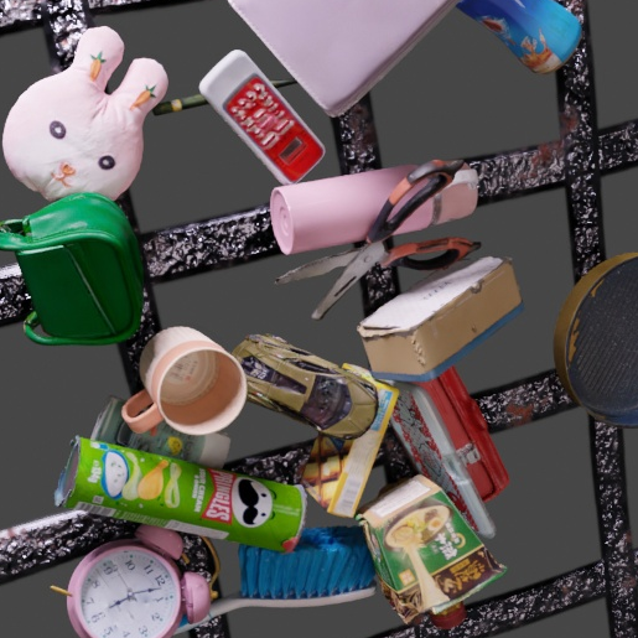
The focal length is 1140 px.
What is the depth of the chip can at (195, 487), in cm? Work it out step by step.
Edges: (62, 471), (304, 525)
Actual size parallel to the image plane ~ 24.0 cm
Size in the image = sqrt((304 - 62)**2 + (525 - 471)**2) = 248 px
Distance from the camera = focal length * actual size / size in the image = 1140 * 24.0 / 248 = 110.3 cm
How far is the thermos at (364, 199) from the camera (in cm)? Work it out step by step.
Edges: (271, 222), (477, 187)
Actual size parallel to the image plane ~ 20.3 cm
Size in the image = sqrt((477 - 271)**2 + (222 - 187)**2) = 209 px
Distance from the camera = focal length * actual size / size in the image = 1140 * 20.3 / 209 = 110.7 cm
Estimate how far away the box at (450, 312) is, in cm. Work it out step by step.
Edges: (368, 360), (519, 287)
Actual size parallel to the image plane ~ 16.6 cm
Size in the image = sqrt((519 - 368)**2 + (360 - 287)**2) = 168 px
Distance from the camera = focal length * actual size / size in the image = 1140 * 16.6 / 168 = 112.6 cm
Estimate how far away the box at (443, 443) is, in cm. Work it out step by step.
Edges: (397, 381), (492, 538)
Actual size parallel to the image plane ~ 19.2 cm
Size in the image = sqrt((492 - 397)**2 + (538 - 381)**2) = 184 px
Distance from the camera = focal length * actual size / size in the image = 1140 * 19.2 / 184 = 119.0 cm
